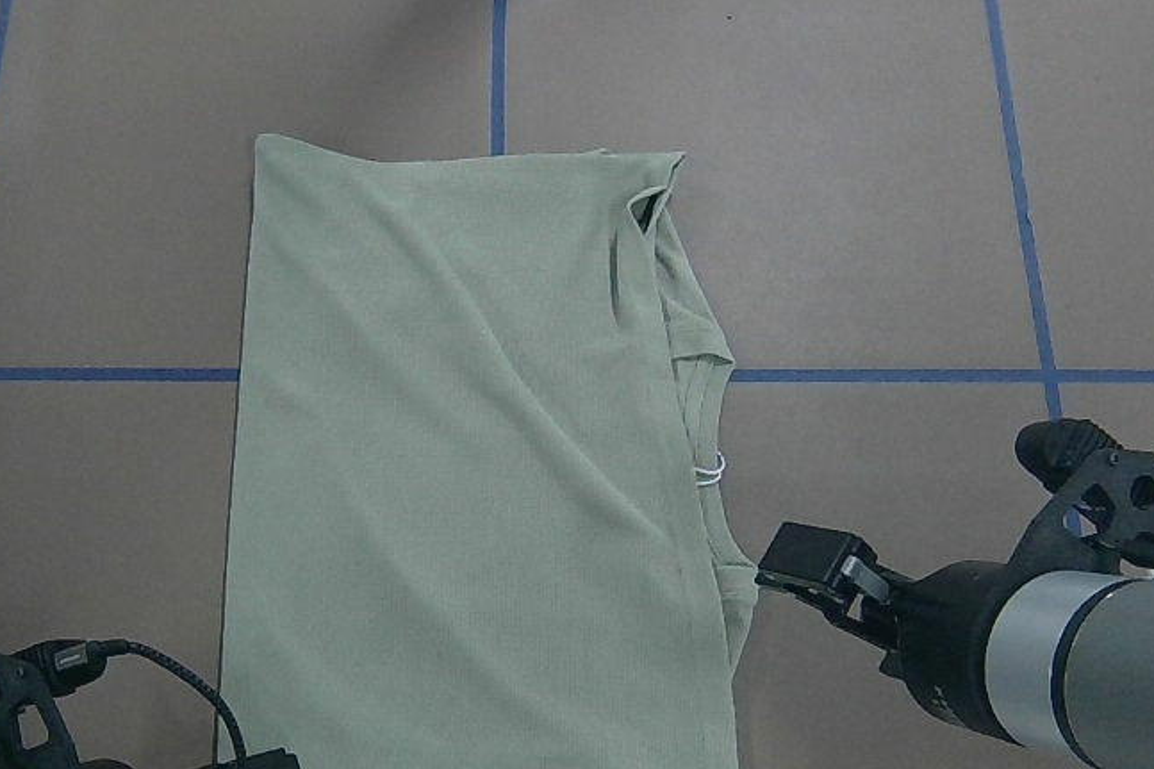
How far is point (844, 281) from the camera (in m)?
0.93
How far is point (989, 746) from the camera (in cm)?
80.6
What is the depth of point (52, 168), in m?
0.95
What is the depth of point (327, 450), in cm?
85.8
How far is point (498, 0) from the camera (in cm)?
102.1
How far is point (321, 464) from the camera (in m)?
0.86
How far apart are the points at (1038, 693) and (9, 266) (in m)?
0.78
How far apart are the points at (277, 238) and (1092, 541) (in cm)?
61.8
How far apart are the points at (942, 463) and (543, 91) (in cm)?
42.4
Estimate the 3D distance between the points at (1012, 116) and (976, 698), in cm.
63.8
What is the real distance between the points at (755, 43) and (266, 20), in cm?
39.7
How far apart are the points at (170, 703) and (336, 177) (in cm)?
40.3
